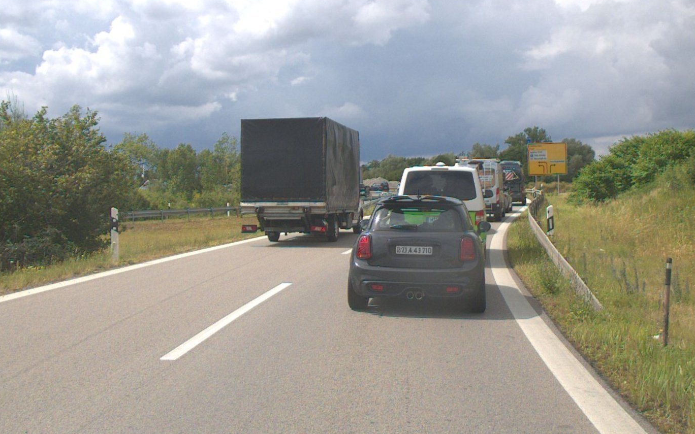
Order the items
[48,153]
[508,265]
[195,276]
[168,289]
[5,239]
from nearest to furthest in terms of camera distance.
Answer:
[168,289], [195,276], [508,265], [5,239], [48,153]

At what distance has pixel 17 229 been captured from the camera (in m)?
21.5

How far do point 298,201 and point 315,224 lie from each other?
0.80 meters

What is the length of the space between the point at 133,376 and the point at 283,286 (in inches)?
242

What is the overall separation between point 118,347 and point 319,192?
1310 centimetres

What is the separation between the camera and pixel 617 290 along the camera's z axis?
11.0m

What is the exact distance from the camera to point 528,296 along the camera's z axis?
1180 cm

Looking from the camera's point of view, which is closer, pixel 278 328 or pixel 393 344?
pixel 393 344

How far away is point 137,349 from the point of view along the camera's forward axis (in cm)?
789

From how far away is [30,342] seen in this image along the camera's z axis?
8.30m

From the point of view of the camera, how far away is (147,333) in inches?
345

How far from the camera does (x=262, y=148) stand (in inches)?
832

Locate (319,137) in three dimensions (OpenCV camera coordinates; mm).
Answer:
(-727, -1950, 20973)

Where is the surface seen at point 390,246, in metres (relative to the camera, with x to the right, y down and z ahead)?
(0.51, 0.34, 9.86)

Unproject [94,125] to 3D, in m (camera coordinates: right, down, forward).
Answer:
(-8.07, -2.79, 26.21)

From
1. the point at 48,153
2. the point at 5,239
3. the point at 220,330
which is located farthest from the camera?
the point at 48,153

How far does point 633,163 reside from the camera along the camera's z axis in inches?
2304

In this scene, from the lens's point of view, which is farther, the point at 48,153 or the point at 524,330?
the point at 48,153

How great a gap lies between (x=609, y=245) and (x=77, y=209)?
52.9 ft

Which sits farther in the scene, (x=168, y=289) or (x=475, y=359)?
(x=168, y=289)

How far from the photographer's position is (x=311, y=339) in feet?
27.6

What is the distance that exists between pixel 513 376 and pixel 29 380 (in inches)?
155

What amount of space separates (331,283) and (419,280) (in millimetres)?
3682
